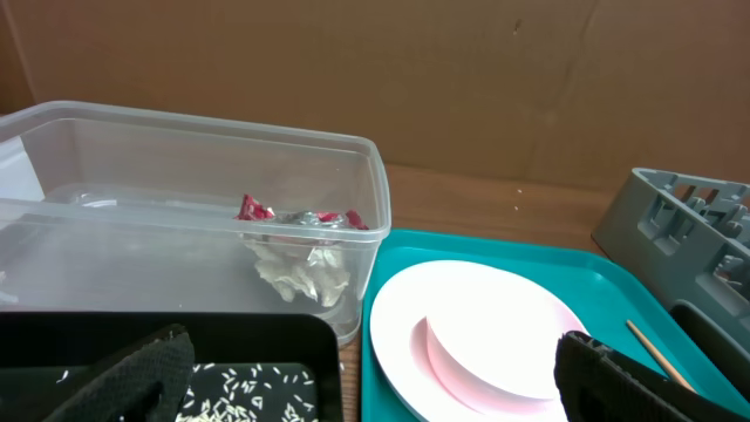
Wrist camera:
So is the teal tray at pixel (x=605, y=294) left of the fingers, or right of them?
right
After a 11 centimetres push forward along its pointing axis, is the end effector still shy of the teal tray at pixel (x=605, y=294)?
yes
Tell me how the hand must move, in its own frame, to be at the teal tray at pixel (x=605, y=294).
right: 24.7 centimetres / down: 18.7 centimetres / forward: 25.7 centimetres
